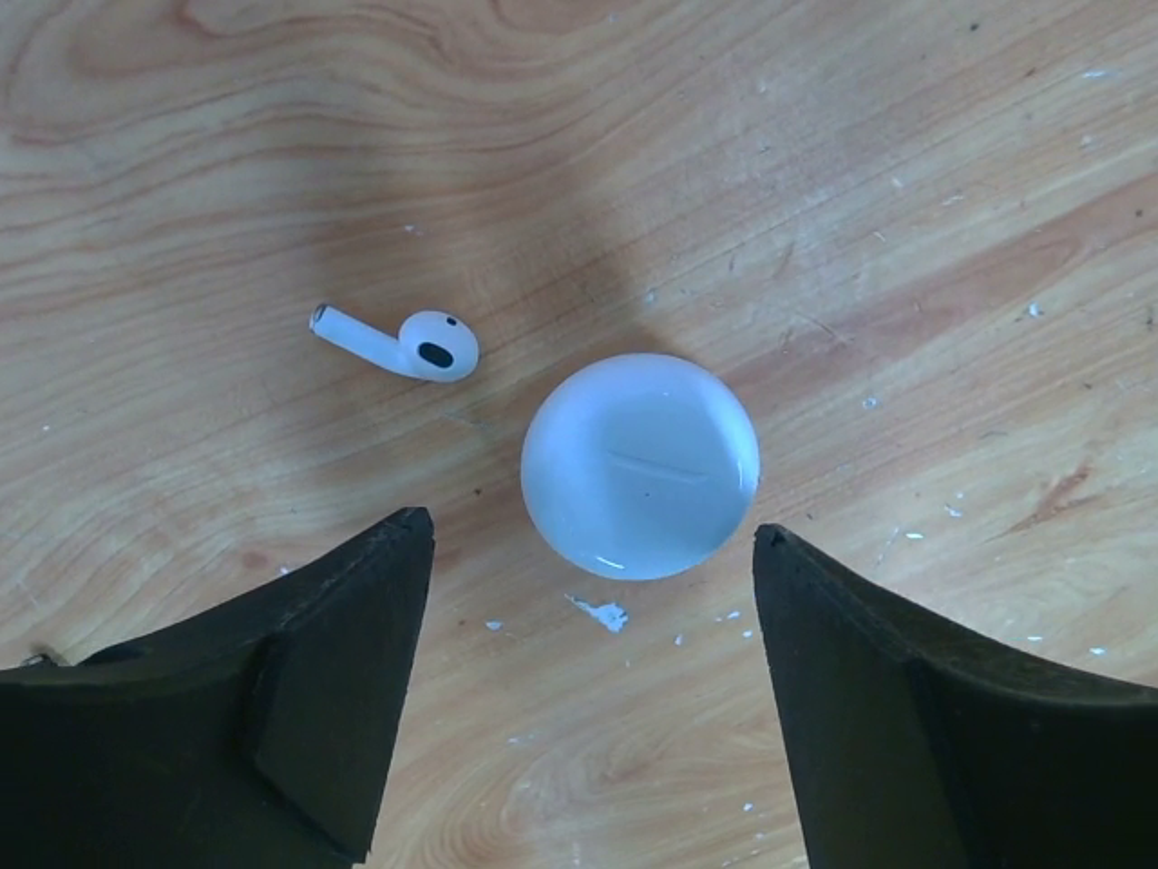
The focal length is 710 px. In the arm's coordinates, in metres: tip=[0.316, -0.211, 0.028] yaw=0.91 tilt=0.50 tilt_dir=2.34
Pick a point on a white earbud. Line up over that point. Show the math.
White earbud: at (436, 348)
Where the gripper would land: (586, 528)
Offset right in the picture ≈ -0.028 m
Offset up in the picture ≈ 0.039 m
Picture right, in the arm's axes = (cos(yaw), sin(yaw)) = (cos(0.91), sin(0.91)) = (0.614, 0.790)
Picture up, in the arm's axes = (-sin(yaw), cos(yaw)) = (-0.790, 0.614)
Move = offset right * picture right + offset up * picture up = -0.028 * (0.614, 0.790) + 0.039 * (-0.790, 0.614) = (-0.048, 0.002) m
New position = tip + move = (0.316, -0.211) + (-0.048, 0.002) = (0.268, -0.209) m
Length of the move = sqrt((-0.048)^2 + 0.002^2) = 0.048 m
Lined up to begin with (within 0.02 m)? 0.048 >= 0.02, so no
